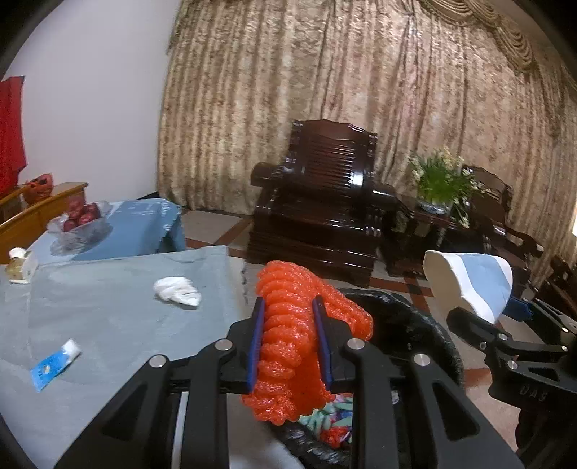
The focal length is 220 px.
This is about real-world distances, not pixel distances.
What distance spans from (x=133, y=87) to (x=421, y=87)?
8.754 feet

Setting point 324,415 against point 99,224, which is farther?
point 99,224

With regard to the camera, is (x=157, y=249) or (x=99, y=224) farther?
(x=157, y=249)

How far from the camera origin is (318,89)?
1517mm

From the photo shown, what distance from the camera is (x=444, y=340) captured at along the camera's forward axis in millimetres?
295

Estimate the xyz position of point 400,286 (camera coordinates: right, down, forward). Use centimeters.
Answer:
(74.5, 27.6, 132.2)

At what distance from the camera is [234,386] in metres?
0.06

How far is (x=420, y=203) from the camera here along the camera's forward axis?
1.34 metres

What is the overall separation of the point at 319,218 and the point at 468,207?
128.4 cm

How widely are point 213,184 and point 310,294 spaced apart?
2225 mm

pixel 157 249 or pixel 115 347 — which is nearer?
pixel 115 347

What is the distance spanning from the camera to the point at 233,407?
20.7 centimetres

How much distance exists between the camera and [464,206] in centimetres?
135.5

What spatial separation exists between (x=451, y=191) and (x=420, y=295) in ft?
2.47

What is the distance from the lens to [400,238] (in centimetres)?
137.1

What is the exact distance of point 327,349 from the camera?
0.257 feet

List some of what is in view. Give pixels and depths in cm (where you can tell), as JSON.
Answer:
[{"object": "table", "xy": [108, 318], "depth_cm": 28.4}, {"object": "small blue tube", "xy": [54, 364]}, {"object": "orange foam net", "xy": [292, 343]}, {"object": "white tissue", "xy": [177, 290], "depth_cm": 34.8}]

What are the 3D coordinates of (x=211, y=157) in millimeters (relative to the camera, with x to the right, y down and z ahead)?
(-774, -880, 1992)
